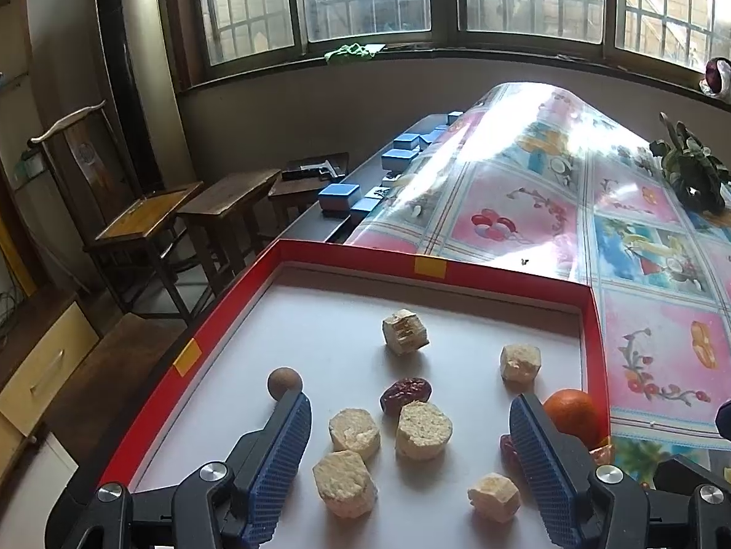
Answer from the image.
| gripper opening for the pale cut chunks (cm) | 2.9 |
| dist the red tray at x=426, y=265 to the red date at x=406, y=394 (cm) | 11.7 |
